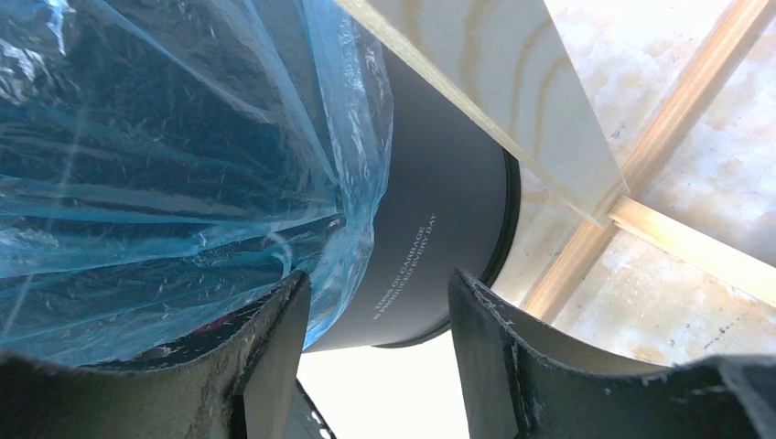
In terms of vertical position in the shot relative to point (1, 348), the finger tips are further up.
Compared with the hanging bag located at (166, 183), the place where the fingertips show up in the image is lower.
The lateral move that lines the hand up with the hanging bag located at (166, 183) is 0.063 metres left.
